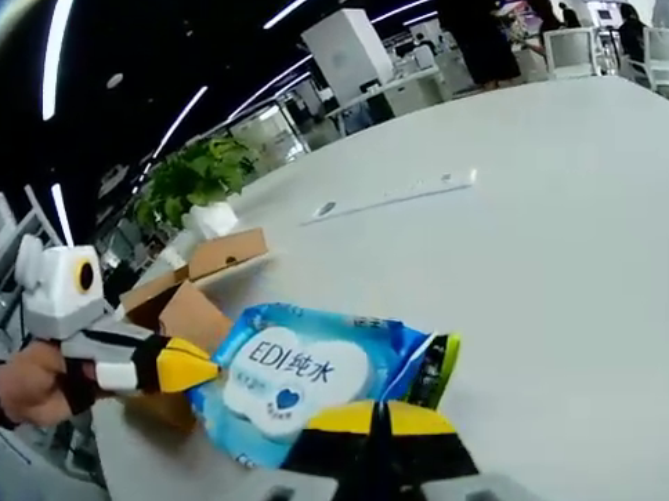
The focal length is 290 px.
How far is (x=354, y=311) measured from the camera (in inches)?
10.05

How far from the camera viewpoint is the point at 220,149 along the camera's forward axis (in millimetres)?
715

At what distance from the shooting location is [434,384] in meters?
0.155

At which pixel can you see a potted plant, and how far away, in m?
[201,180], 0.684 m

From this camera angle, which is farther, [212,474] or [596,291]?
[212,474]

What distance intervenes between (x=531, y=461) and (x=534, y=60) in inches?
101.81

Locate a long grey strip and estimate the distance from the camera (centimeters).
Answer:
(387,193), 42.0 centimeters

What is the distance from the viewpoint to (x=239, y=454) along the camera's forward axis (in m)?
0.129

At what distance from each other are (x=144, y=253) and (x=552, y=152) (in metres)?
5.977

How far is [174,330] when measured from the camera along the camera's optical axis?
274mm

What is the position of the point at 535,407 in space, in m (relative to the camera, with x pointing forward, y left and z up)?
(0.109, -0.102, -0.083)

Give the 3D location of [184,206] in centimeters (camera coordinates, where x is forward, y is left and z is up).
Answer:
(67.6, 39.0, 11.6)

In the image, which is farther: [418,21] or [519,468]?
[418,21]

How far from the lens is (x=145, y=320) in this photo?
0.435 metres

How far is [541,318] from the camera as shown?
0.146 metres

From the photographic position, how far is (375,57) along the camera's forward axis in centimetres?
456.2

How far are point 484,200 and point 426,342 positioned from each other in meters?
0.215

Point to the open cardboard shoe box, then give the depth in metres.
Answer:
[194, 304], 0.305 metres

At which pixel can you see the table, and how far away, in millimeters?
(588, 257), 153 millimeters

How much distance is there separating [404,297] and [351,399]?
0.126 meters

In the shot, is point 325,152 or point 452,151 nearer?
point 452,151
